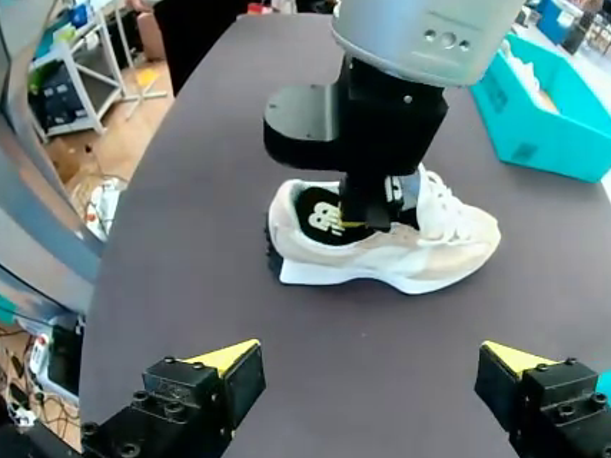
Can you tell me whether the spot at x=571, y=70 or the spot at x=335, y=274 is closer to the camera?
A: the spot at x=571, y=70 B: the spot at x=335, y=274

B

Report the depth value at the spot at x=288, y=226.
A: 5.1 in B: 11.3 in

B

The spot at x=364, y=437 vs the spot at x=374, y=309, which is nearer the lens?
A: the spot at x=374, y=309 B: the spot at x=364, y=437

B

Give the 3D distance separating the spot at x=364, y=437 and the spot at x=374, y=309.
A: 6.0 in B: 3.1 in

A

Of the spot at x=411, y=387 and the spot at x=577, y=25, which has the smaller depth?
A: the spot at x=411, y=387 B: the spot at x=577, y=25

A

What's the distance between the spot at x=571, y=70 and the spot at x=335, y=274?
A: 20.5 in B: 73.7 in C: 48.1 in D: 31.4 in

D

